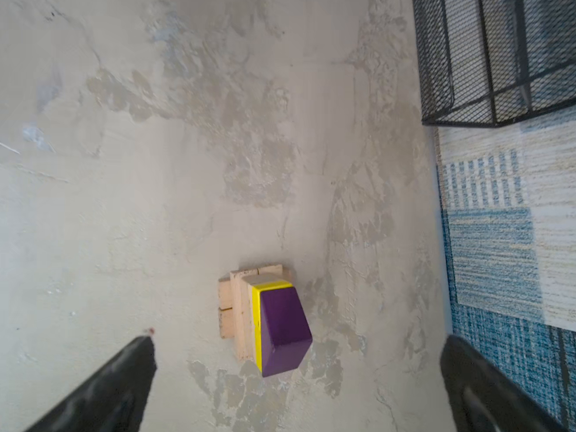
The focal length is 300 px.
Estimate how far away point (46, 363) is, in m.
0.239
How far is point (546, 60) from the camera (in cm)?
32.4
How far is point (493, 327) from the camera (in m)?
0.402
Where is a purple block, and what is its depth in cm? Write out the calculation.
Position in the image: (286, 333)
Opposite edges: (261, 332), (310, 331)
Span in the image = √((310 - 261)² + (332 - 331)²) = 49 px
Actual span ≈ 3.4 cm
Distance from the camera = focal length · actual span / span in the image = 300 · 3.4 / 49 = 20.8 cm
